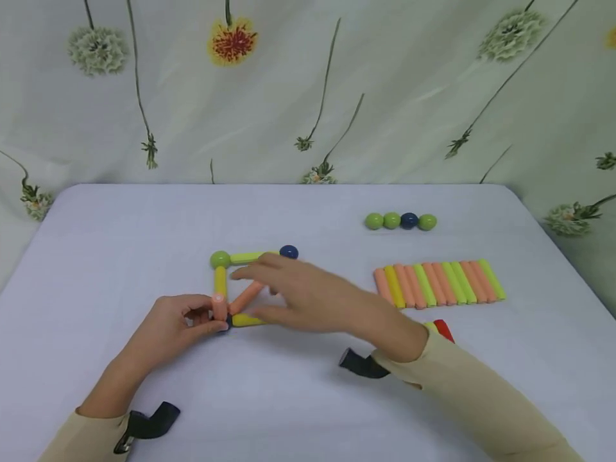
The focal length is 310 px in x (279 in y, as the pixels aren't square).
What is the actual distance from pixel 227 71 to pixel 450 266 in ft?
1.712

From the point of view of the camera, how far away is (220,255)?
0.519 m

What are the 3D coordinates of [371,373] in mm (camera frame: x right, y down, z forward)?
(72, 179, 358)

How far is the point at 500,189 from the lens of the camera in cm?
75.7

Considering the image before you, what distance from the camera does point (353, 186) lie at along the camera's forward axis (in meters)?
0.688

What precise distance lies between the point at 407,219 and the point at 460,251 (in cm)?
12.2

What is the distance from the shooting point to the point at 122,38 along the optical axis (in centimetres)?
41.0

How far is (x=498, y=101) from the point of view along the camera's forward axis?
57.0cm

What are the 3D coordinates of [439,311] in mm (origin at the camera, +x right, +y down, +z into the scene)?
(212, 146, 523)

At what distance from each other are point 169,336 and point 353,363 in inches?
8.82

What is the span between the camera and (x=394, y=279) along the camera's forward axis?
0.548 metres

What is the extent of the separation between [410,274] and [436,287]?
4.7 centimetres

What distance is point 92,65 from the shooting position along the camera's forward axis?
0.424 metres

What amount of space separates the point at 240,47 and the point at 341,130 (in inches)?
9.10

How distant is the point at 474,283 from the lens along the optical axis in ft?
1.841

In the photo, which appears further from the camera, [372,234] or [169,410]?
[372,234]

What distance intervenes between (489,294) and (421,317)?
0.136 m

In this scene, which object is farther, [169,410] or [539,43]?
[539,43]

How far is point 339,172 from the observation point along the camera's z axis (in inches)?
27.45

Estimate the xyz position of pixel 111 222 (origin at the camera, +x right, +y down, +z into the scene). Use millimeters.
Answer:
(-379, -18, 570)
